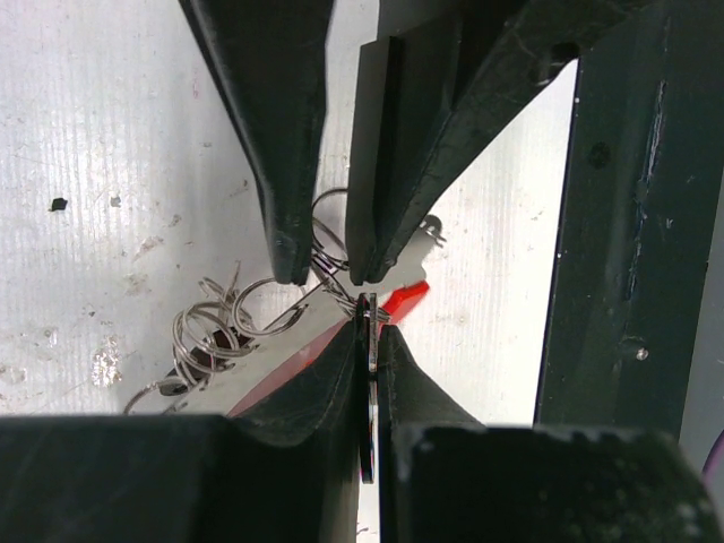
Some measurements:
Query: Can you tell how far the spot at pixel (177,181) is from the camera?
A) 20.2cm
B) 9.6cm
C) 4.6cm
Result: A
Query: In this image, which is closer: the spot at pixel (7,398) or the spot at pixel (264,71)?
A) the spot at pixel (264,71)
B) the spot at pixel (7,398)
Result: A
Query: I need to know: is the spot at pixel (420,134) nearer the camera than the spot at pixel (427,326) is?
A) No
B) Yes
Result: B
